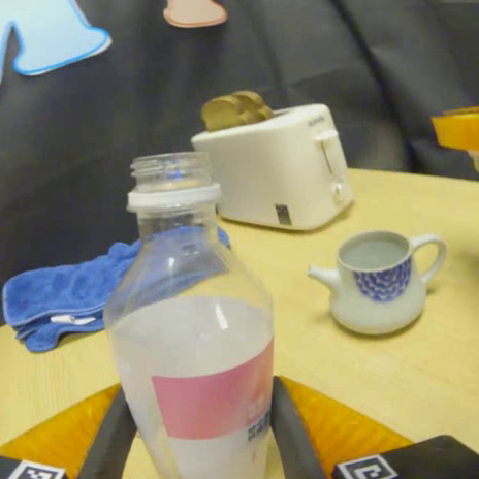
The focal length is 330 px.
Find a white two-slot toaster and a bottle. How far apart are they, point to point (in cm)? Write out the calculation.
White two-slot toaster: pixel (276, 158), depth ≈ 39.3 cm
Bottle: pixel (189, 315), depth ≈ 9.2 cm
Offset in the image plane ≈ 17.6 cm
Depth offset = 39.3 - 9.2 = 30.1 cm
Total distance = √(offset in the image plane² + depth offset²) = √(17.6² + 30.1²) = 34.9 cm
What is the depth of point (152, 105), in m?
0.472
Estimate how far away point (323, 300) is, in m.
0.304
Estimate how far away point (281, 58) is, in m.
0.515
